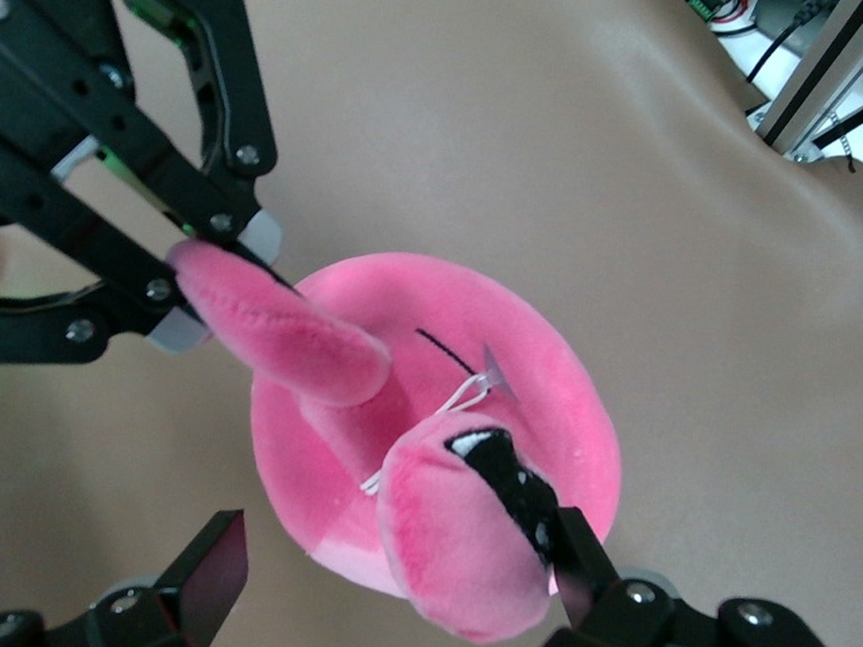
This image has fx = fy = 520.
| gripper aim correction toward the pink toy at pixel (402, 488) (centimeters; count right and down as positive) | +0.2, -1.8 |
